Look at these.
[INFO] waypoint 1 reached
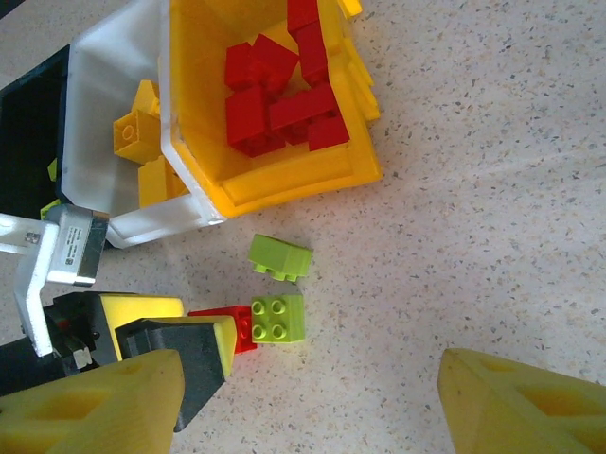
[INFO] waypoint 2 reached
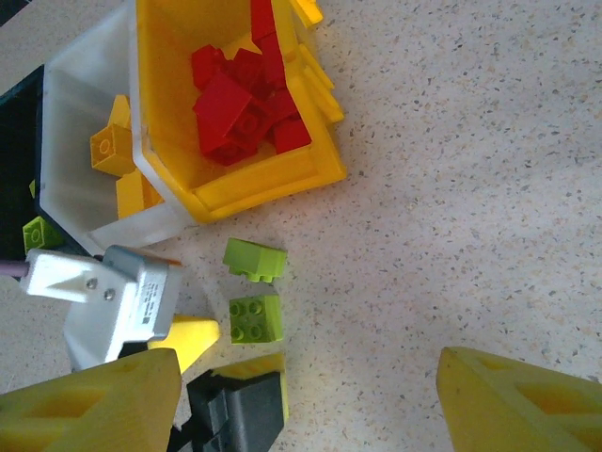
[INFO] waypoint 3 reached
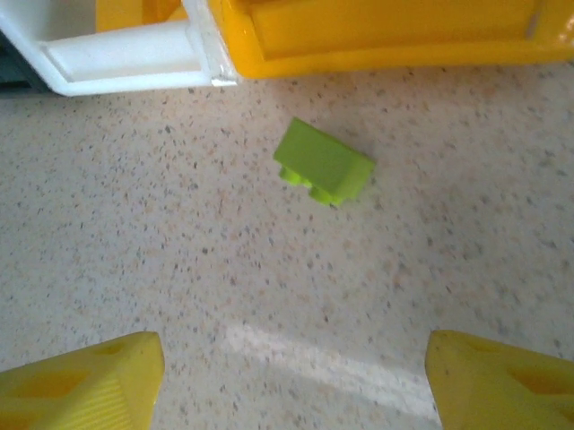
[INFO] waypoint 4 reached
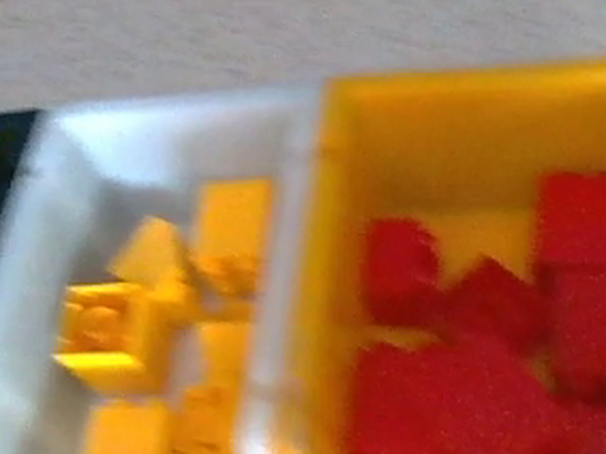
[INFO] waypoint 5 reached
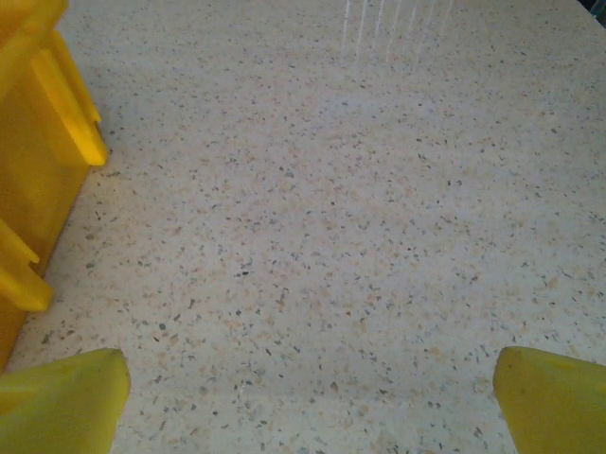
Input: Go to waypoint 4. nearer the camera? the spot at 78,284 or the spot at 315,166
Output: the spot at 315,166
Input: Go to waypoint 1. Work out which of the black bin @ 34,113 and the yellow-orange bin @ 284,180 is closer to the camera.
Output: the yellow-orange bin
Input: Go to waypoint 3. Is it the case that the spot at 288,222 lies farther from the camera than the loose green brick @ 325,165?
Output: yes
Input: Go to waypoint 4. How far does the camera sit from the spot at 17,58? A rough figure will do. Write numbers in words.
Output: fifty centimetres
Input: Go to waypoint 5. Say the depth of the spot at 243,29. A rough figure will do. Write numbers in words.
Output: thirty-two centimetres
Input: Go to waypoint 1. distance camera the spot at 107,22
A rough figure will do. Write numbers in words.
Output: thirty centimetres
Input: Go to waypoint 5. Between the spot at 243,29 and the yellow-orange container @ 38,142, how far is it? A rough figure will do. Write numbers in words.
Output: twenty-two centimetres
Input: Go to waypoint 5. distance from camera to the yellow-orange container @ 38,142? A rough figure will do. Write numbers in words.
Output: sixteen centimetres
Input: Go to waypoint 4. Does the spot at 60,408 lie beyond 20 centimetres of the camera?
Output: yes
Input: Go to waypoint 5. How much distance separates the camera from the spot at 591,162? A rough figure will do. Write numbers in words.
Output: twenty-four centimetres
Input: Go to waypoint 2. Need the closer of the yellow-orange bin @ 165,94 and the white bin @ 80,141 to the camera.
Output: the yellow-orange bin
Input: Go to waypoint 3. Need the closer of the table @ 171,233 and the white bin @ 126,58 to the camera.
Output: the white bin
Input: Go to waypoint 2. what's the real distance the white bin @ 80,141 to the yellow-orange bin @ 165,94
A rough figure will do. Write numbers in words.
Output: twelve centimetres
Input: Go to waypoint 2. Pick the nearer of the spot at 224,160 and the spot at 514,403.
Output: the spot at 514,403
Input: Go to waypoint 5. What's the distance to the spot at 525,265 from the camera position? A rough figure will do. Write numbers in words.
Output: nineteen centimetres
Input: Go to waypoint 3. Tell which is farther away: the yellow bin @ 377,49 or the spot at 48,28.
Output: the spot at 48,28
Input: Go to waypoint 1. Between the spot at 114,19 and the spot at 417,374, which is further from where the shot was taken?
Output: the spot at 114,19
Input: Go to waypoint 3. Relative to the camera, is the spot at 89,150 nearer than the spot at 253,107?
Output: no
